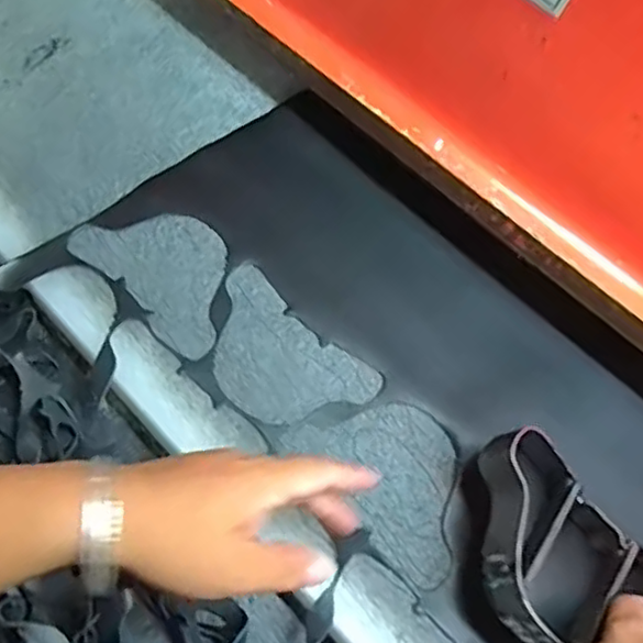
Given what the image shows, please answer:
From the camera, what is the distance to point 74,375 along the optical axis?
1.637 ft

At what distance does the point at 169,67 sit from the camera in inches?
23.38

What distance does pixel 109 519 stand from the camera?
30.9 cm

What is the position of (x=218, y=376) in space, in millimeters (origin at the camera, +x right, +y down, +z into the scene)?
(-77, 38, 484)

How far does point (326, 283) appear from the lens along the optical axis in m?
0.537

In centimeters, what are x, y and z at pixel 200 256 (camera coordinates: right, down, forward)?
(-9.8, -5.1, 52.6)

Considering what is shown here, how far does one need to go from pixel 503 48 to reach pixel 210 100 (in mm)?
248

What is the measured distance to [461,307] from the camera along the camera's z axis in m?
0.543

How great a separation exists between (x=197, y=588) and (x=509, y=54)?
0.371m

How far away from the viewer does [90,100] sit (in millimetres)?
564

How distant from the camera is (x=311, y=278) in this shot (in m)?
0.537

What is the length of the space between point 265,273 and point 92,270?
13.2 cm

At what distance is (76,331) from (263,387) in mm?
138

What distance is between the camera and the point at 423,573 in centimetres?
46.2

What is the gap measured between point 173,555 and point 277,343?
0.699ft

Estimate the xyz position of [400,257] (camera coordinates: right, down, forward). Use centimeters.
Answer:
(5.5, -5.1, 55.3)

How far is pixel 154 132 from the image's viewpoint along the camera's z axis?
0.558m

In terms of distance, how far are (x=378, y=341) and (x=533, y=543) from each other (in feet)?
0.557
